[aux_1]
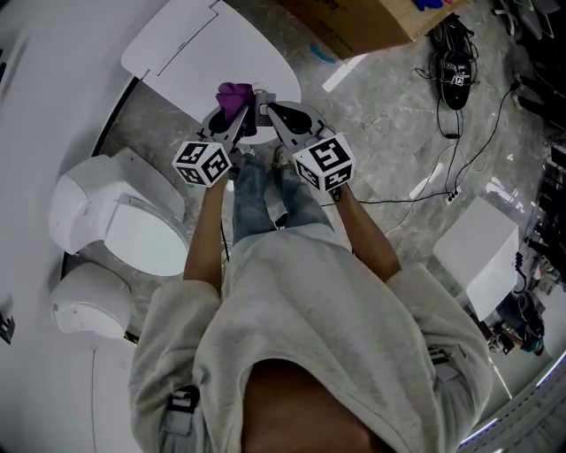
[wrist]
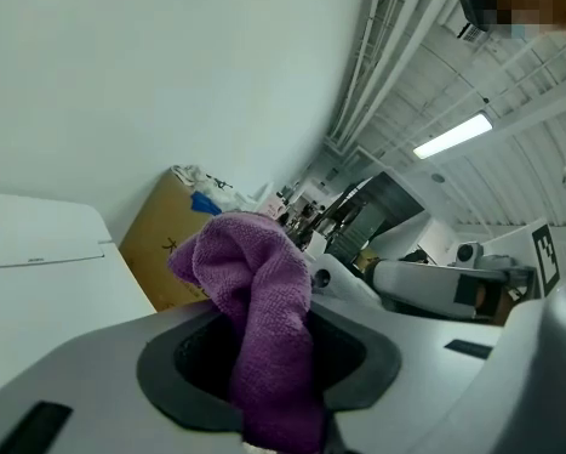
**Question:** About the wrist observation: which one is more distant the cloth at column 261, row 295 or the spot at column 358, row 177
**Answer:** the spot at column 358, row 177

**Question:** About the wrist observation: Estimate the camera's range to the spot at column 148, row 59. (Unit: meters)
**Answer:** approx. 0.29 m

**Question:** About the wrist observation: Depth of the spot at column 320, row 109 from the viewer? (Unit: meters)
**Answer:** approx. 1.85 m

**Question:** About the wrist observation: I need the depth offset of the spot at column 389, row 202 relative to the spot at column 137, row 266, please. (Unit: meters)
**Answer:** approx. 2.89 m

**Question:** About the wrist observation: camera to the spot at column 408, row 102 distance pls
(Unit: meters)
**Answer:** approx. 1.75 m

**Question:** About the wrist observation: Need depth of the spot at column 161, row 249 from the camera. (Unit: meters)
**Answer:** approx. 0.69 m

